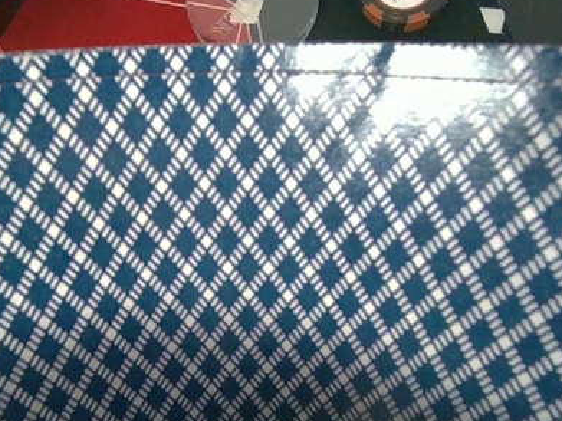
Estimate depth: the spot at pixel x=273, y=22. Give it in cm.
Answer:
Maybe 25.0 cm.
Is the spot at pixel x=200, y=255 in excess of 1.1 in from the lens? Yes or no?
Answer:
yes
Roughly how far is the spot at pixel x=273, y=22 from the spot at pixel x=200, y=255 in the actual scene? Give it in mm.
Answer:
Roughly 215 mm in a straight line.
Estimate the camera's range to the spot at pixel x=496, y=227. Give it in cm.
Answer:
Approximately 5.0 cm.
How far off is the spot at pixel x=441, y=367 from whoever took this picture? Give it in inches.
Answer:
Close to 2.2 in.
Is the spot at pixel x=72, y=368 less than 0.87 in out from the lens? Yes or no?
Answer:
no
